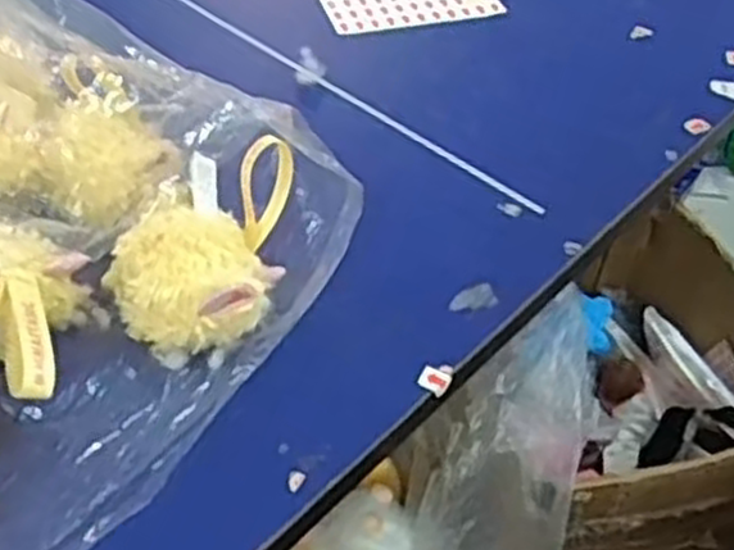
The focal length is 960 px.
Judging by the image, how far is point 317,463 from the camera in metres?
0.334

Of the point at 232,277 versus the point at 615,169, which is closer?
the point at 232,277

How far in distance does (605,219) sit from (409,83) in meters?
0.126

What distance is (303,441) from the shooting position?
338 mm

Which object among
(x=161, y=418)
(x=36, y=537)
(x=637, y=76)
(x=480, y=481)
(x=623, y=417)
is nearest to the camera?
(x=36, y=537)

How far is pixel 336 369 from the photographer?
35.8cm

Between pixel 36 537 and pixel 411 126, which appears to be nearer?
pixel 36 537

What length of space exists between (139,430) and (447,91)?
0.777 ft

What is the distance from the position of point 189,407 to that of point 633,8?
356 millimetres

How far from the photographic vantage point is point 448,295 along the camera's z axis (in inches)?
15.32

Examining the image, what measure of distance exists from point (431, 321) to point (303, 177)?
7.7 centimetres

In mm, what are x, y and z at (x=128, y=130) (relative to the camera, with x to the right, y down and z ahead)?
(-99, -60, 396)

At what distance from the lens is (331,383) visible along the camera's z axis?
354mm

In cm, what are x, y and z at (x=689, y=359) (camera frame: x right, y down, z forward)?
(27.7, 7.2, 82.3)

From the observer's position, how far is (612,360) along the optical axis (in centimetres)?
83.4

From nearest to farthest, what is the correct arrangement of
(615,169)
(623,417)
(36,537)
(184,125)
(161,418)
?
(36,537), (161,418), (184,125), (615,169), (623,417)

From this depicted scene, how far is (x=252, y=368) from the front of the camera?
350 mm

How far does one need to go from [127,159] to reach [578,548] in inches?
19.77

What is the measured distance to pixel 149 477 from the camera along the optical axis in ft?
1.062

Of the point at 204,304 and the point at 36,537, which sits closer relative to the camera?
the point at 36,537

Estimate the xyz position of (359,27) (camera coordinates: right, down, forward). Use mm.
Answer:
(-4, -137, 522)

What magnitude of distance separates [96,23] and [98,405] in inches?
5.74

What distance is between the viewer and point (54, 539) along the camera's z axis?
0.306m
